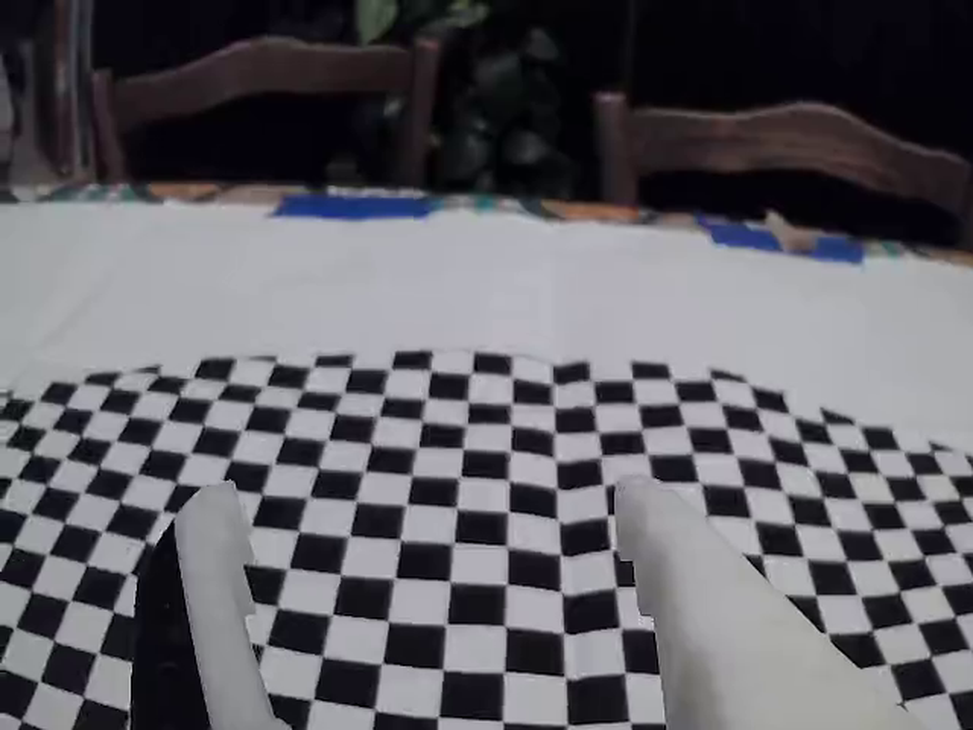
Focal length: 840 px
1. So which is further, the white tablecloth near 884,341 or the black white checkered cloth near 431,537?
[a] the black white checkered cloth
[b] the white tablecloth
b
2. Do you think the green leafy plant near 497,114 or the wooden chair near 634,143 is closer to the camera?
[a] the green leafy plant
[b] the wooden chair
b
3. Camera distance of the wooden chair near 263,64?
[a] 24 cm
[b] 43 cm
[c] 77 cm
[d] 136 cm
c
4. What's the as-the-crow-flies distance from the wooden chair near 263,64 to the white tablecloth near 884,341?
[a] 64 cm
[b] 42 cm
a
